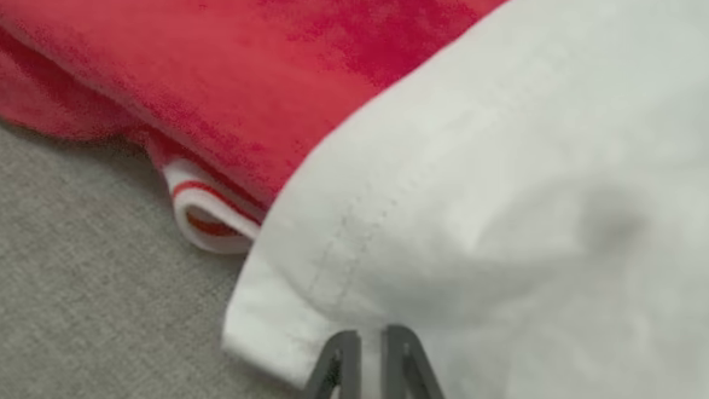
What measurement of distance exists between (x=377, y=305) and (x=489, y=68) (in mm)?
44

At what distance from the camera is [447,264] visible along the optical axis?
8.8cm

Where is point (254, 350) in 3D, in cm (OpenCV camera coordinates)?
(-1.7, 2.6, 9.9)

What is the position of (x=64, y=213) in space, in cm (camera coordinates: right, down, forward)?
(-6.2, 0.3, 12.8)

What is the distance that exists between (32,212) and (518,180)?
0.328 feet

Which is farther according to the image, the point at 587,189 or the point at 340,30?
the point at 340,30

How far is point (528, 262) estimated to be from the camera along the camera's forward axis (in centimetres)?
8.4

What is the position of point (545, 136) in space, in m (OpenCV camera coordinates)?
(0.030, -0.010, 0.096)

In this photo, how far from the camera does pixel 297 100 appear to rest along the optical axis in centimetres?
10.7

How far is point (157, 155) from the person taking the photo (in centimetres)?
12.1

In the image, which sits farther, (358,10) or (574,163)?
(358,10)

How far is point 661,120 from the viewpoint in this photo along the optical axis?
0.10 meters

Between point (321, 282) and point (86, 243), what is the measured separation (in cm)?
5.6

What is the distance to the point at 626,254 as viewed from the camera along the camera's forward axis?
0.08m

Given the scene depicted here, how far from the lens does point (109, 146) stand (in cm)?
14.5

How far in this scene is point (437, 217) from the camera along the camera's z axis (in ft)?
0.30

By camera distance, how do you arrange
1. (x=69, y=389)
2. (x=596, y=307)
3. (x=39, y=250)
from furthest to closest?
(x=39, y=250), (x=69, y=389), (x=596, y=307)

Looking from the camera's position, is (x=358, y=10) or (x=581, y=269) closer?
(x=581, y=269)

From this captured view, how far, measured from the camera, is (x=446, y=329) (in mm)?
90

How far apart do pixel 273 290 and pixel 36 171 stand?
7.1 centimetres

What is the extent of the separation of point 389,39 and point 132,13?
50 mm

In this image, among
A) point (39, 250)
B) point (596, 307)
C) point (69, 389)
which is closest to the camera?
point (596, 307)
